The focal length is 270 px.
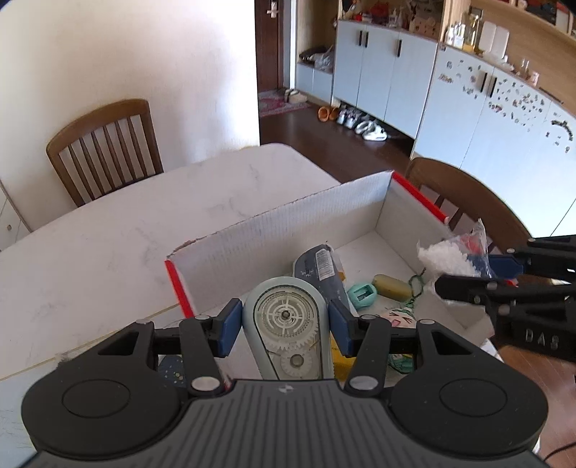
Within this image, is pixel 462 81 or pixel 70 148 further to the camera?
pixel 462 81

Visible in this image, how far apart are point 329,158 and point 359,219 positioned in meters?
1.688

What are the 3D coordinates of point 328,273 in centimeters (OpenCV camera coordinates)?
(4.3, 3.4, 26.7)

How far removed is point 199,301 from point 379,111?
221.7cm

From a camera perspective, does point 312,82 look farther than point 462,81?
Yes

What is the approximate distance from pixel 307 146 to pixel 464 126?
1.201 meters

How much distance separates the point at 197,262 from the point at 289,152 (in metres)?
0.364

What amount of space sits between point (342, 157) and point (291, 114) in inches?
35.57

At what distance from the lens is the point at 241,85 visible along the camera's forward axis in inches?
43.32

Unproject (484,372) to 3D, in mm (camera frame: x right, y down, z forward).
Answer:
(55, 37, 53)

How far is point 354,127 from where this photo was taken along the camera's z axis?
221.7 centimetres

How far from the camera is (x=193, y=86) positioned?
97.8 centimetres

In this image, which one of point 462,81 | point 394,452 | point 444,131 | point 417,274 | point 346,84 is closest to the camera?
point 394,452

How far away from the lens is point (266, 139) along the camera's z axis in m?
2.104

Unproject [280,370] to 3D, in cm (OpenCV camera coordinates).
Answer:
(-0.3, 6.8, 12.8)

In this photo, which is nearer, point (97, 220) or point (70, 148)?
point (97, 220)

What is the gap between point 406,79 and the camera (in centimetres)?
158.1

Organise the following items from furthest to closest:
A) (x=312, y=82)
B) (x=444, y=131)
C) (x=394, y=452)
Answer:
(x=312, y=82), (x=444, y=131), (x=394, y=452)

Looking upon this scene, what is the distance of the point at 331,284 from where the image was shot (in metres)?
0.262

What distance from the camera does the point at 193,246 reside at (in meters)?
0.230

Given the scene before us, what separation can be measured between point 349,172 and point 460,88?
1.012 m

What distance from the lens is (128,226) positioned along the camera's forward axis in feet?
1.302

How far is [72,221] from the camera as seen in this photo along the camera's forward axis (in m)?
0.403
